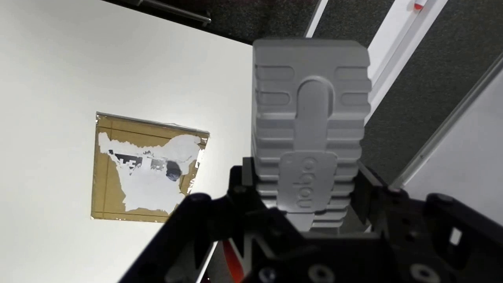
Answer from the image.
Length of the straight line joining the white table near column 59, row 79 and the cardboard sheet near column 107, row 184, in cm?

23 cm

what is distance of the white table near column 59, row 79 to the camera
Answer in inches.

18 in

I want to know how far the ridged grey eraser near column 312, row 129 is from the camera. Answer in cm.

14 cm

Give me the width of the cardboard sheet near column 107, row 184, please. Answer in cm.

20 cm

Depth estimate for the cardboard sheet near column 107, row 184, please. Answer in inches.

23 in

